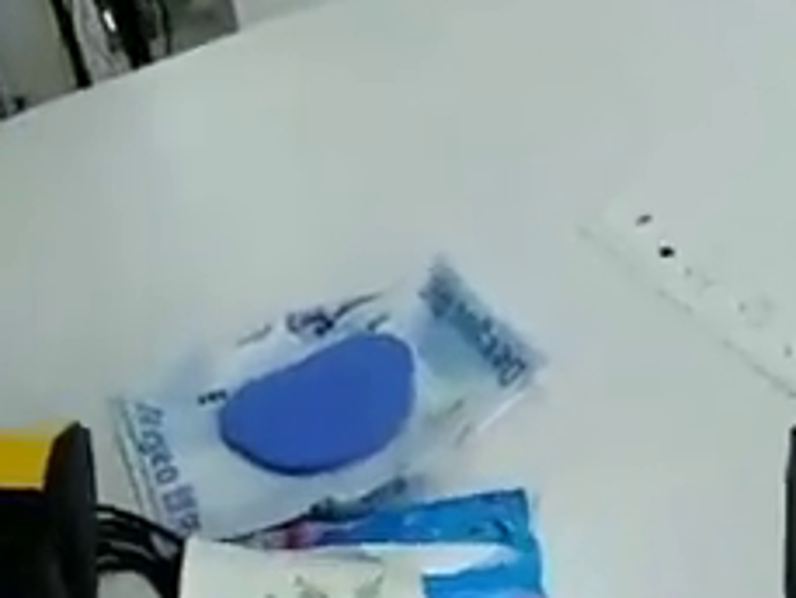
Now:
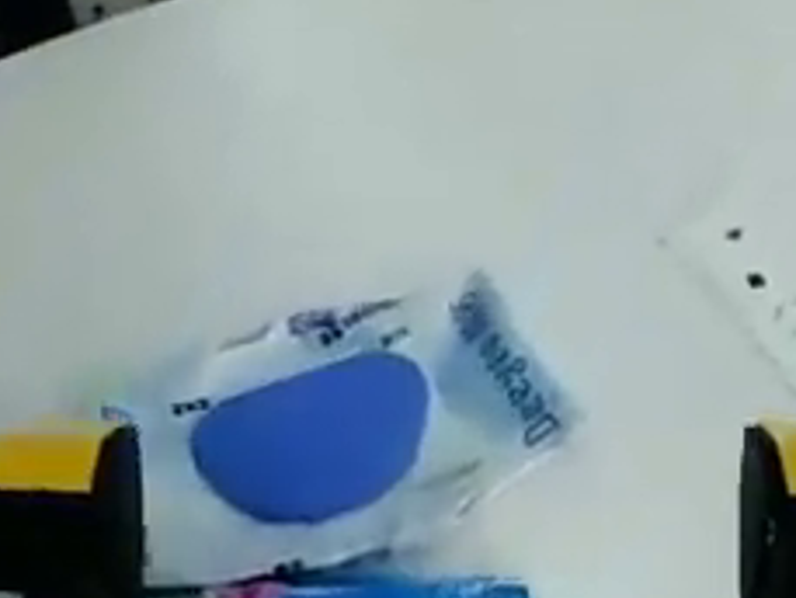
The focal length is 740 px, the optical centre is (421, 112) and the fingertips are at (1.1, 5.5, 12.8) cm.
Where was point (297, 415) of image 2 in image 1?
[306, 390]
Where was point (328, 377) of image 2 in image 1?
[327, 358]
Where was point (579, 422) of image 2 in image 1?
[543, 364]
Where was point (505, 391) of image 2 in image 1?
[477, 347]
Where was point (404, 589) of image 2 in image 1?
[423, 507]
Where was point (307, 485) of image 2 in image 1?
[322, 442]
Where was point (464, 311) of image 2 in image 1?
[431, 293]
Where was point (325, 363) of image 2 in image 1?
[322, 347]
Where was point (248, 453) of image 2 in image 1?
[269, 425]
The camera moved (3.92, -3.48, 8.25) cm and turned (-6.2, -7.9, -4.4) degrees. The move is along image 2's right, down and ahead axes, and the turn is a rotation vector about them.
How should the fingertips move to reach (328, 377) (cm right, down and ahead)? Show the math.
In image 1: (327, 358)
Lens distortion: small
Without the rotation = (327, 358) rotated by (6.2, 7.9, 4.4) degrees = (416, 266)
Disparity in y = 266 - 377 = -111 px
Pixels from centre = 266 - 112 = 154 px
Depth = (focal length * move down - pixels from centre * move ahead) / disparity = (740 * (-3.48) - 154 * 8.25) / (-111) = (-2575.2 - 1270.5) / (-111) = -3845.7 / (-111) = 34.6 cm
Right of the camera ~ -4.6 cm
Down from the camera ~ 13.1 cm
From the fingertips = (right, down, depth) - fingertips = (-4.6, 13.1, 34.6) - (1.1, 5.5, 12.8) = (-5.7, 7.6, 21.8) cm
Is that point where the fingertips would close? no
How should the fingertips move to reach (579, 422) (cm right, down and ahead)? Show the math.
In image 1: (543, 364)
Lens distortion: too large to triangulate
Depth by eye ~ 30.3 cm
Right of the camera ~ 7.0 cm
Down from the camera ~ 13.8 cm
From the fingertips = (right, down, depth) - fingertips = (7.0, 13.8, 30.3) - (1.1, 5.5, 12.8) = (5.9, 8.3, 17.5) cm
Is that point where the fingertips would close? no
